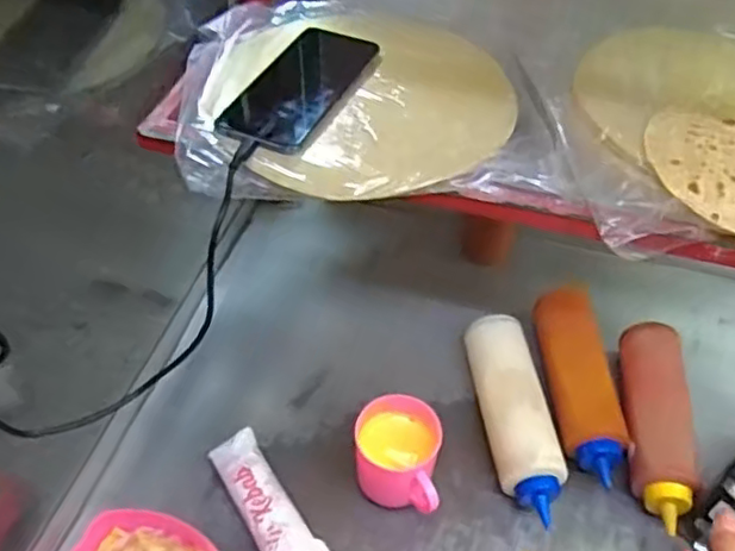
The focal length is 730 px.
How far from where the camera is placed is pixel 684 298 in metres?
0.829

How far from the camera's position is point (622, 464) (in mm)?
665

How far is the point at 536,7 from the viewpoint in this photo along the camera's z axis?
679mm

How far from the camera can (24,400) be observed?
0.702m

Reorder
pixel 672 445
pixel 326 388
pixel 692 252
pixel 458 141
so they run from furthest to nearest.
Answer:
1. pixel 326 388
2. pixel 672 445
3. pixel 458 141
4. pixel 692 252

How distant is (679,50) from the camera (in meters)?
0.631

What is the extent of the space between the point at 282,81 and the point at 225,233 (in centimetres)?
19.7

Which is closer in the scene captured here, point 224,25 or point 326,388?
point 224,25

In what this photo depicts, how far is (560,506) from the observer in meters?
0.659

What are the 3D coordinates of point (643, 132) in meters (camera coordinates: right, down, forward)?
(0.210, -0.109, 0.545)

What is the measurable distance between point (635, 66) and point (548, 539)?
0.419 meters

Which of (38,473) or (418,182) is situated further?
(38,473)

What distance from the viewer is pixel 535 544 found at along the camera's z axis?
63.5 cm

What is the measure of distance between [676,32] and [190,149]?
44.3 cm

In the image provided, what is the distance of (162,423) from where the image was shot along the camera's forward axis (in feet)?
2.347

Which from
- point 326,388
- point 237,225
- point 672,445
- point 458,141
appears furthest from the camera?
point 237,225

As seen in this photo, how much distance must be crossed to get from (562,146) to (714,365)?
1.202ft

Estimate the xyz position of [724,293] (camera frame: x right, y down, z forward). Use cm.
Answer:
(41.9, 2.1, 84.0)

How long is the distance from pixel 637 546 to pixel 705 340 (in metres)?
0.265

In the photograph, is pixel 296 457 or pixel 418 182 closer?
pixel 418 182

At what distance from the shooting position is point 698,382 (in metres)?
0.761

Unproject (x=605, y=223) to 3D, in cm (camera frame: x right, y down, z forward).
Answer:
(16.7, -3.7, 50.5)

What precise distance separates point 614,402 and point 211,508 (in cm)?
38.4
